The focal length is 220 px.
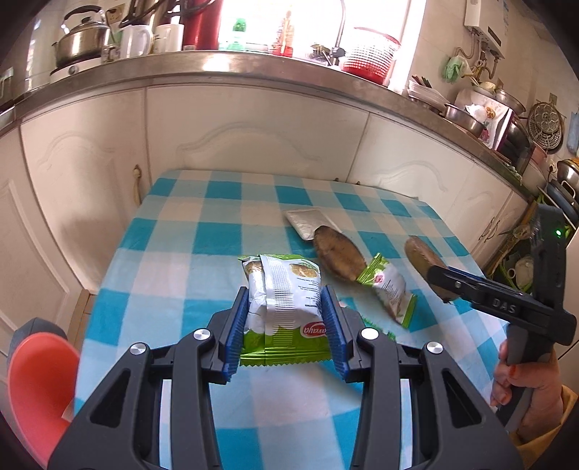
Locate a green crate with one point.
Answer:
[521, 260]

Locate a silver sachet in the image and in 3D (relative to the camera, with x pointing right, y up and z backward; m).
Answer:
(308,222), at (0.029, 0.018, -0.291)

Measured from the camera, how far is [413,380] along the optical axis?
6.1 centimetres

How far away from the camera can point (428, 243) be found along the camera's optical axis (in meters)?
0.342

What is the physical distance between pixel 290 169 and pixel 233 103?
0.165 metres

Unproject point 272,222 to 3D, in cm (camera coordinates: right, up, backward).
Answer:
(-1.8, 1.9, -29.4)

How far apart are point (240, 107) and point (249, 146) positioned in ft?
0.240

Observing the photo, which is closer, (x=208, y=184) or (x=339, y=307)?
(x=339, y=307)

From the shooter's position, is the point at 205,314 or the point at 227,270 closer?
the point at 205,314

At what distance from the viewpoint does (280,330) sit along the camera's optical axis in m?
0.103

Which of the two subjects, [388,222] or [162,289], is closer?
[162,289]

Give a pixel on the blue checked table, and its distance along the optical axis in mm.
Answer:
(188,231), 248 mm

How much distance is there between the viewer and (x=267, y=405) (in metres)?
0.127

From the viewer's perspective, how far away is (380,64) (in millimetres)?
621

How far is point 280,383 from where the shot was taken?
5.62 inches

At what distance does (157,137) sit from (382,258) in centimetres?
40.4

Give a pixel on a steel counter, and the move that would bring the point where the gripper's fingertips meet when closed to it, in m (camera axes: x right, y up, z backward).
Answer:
(216, 67), offset (-0.103, 0.286, -0.116)

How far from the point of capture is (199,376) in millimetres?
56

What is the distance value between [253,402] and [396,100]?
0.468m

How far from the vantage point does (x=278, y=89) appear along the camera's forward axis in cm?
30.3

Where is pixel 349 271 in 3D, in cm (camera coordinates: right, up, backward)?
(6.6, -3.7, -22.4)
